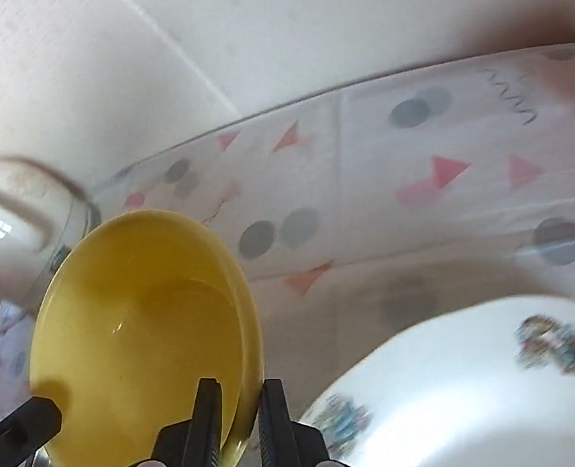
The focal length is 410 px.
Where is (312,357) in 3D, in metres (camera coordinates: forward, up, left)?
(0.225, -0.070, -0.015)

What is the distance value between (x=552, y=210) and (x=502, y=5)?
189 mm

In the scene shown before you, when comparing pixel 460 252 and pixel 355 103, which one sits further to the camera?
pixel 355 103

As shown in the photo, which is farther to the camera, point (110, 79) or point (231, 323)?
point (110, 79)

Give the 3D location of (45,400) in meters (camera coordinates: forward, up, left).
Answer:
(0.139, -0.068, 0.099)

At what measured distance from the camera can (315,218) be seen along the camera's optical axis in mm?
280

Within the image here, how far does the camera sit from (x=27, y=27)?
291mm

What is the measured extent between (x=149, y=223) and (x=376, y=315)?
0.13 metres

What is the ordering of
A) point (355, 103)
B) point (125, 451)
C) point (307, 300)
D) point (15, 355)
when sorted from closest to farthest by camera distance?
point (125, 451) < point (307, 300) < point (355, 103) < point (15, 355)

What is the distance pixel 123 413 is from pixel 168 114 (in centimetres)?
31.3

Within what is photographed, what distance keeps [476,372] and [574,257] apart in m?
0.09

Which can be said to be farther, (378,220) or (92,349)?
(378,220)

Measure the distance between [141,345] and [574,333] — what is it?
183 millimetres

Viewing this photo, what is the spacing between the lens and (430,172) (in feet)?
0.83

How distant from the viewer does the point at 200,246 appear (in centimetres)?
14.4

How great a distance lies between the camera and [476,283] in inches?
7.90

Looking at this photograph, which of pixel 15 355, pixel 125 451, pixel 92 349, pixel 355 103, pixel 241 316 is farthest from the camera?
pixel 15 355

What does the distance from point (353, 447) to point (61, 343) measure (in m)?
0.14

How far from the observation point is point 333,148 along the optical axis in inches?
12.11

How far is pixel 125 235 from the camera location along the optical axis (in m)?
0.16

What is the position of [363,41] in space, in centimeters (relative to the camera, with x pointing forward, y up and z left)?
(31.9, 16.3, -6.7)

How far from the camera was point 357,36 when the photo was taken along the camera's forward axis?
0.32 m

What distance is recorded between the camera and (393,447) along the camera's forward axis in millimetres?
148
